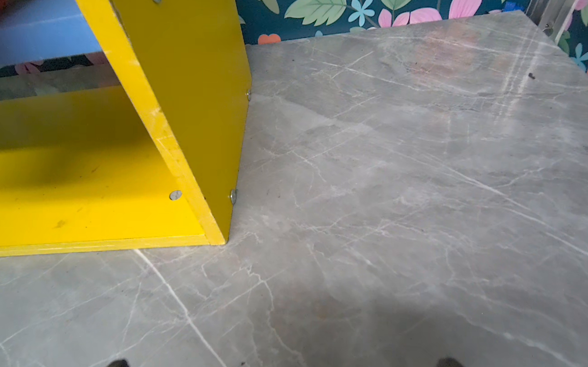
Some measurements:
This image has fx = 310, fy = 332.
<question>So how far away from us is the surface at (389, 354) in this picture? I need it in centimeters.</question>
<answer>approximately 15.8 centimetres</answer>
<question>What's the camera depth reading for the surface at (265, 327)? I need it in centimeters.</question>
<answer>approximately 17.3 centimetres</answer>
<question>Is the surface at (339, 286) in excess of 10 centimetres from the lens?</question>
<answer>yes</answer>
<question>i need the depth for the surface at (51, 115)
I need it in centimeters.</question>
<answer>approximately 32.7 centimetres</answer>
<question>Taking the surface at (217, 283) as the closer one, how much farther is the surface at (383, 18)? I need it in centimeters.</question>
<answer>approximately 22.2 centimetres</answer>
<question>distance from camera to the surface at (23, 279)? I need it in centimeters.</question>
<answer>approximately 21.0 centimetres</answer>
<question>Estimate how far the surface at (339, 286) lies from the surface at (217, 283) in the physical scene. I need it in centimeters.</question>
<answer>approximately 7.8 centimetres</answer>
